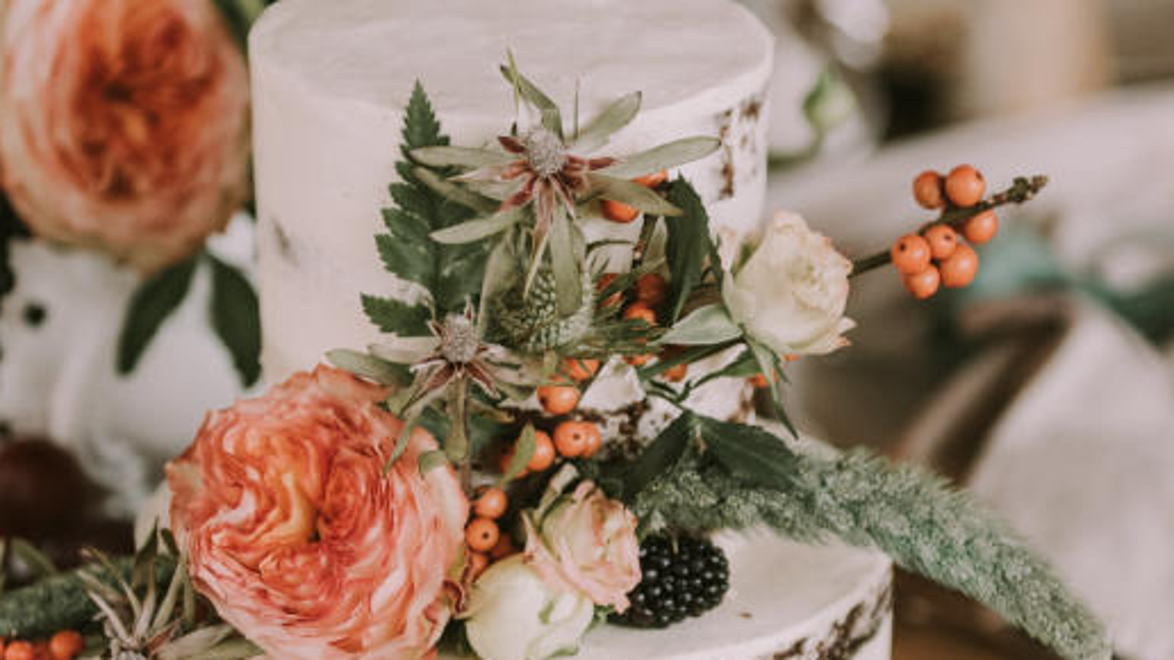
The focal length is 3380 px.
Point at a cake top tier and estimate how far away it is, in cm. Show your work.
Position in the image: (519, 23)
Edges: (251, 33), (770, 42)
Apparent size = √((770 − 251)² + (42 − 33)²) = 519 px
True size ≈ 12.4 cm
Distance = focal length × true size / apparent size = 3380 × 12.4 / 519 = 80.8 cm
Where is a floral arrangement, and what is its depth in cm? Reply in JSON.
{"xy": [460, 483], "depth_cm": 77.0}
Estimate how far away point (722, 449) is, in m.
0.794
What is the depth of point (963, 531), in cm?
77.9
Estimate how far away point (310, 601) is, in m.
0.738
